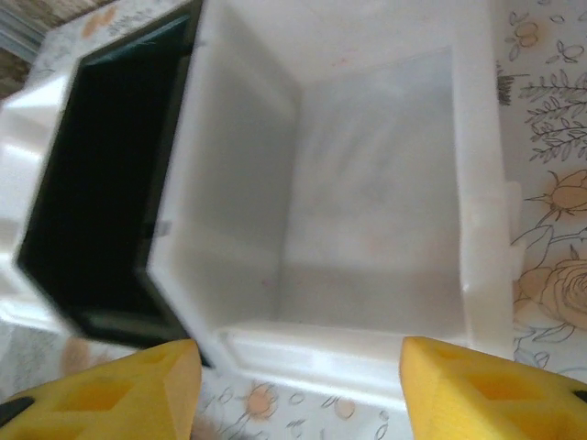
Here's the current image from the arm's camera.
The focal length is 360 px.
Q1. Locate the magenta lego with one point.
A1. I don't see the magenta lego anywhere in the frame.

